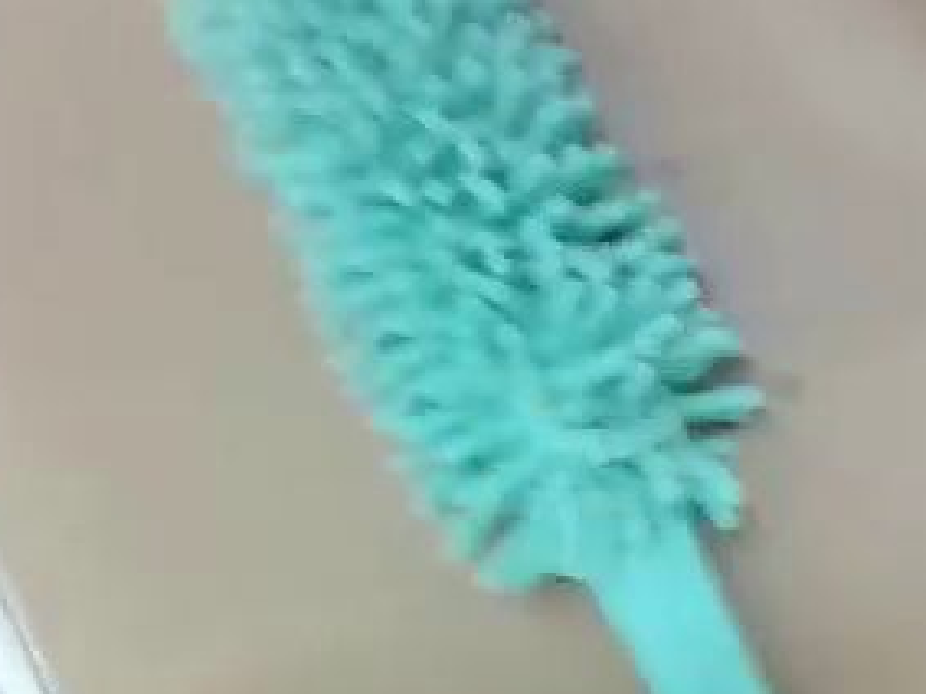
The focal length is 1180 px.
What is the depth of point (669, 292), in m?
0.356
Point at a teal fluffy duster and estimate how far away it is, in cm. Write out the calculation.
Position in the image: (515, 319)
Opposite edges: (404, 461), (698, 284)
Apparent size = sqrt((698 - 404)^2 + (461 - 284)^2) = 343 px
True size ≈ 11.1 cm
Distance = focal length * true size / apparent size = 1180 * 11.1 / 343 = 38.2 cm
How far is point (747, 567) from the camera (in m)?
0.357
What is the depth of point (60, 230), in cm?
44.5
